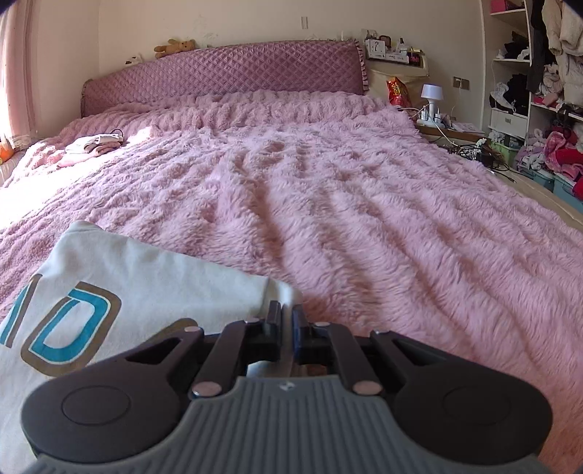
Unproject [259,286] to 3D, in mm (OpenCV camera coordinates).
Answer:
(-17, 26, 168)

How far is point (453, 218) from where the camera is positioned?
0.905 ft

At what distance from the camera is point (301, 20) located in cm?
144.8

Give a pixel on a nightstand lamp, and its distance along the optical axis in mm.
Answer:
(431, 96), 950 mm

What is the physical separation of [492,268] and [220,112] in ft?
4.171

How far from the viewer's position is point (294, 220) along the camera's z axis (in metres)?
0.280

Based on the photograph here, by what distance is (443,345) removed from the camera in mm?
138

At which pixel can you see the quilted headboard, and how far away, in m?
[226, 76], 1.433 m

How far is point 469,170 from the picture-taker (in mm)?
519

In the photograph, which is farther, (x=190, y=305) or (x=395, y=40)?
(x=395, y=40)

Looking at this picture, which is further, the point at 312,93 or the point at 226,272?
the point at 312,93

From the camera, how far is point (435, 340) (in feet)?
0.464

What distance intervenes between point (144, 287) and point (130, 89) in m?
1.960

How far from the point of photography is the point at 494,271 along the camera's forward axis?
18.9 cm

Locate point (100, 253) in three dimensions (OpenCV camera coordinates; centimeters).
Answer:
(-17.3, 0.8, 21.0)

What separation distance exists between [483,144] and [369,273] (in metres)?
1.050

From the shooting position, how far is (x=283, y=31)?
1.495 meters

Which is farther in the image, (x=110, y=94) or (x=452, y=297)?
(x=110, y=94)

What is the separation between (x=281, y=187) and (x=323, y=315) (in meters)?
0.237
